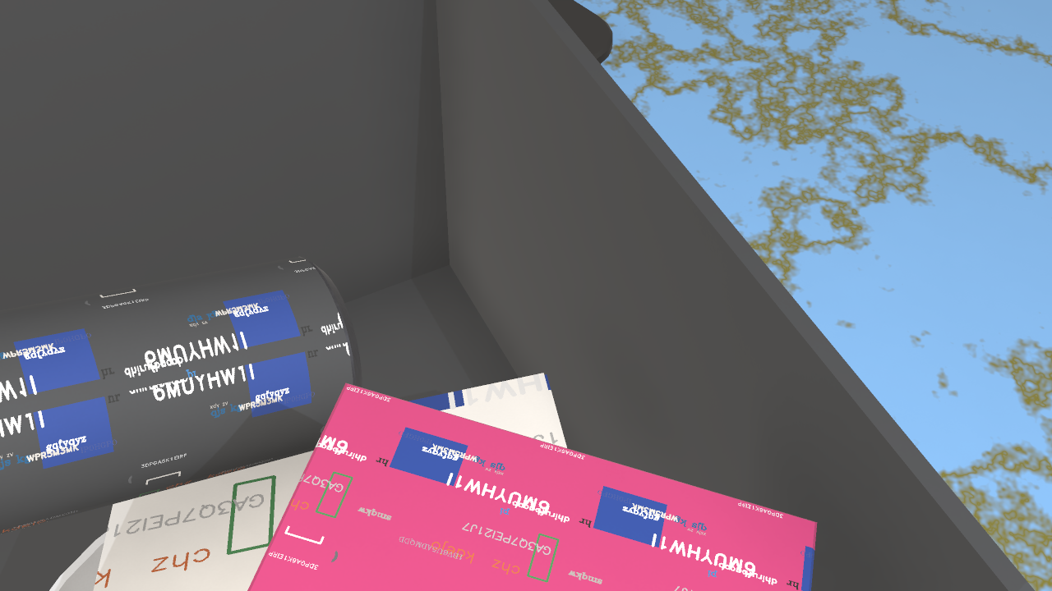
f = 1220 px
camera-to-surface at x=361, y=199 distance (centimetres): 55
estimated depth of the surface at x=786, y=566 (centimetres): 31
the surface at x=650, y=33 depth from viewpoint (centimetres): 73
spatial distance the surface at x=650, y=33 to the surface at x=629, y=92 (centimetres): 6
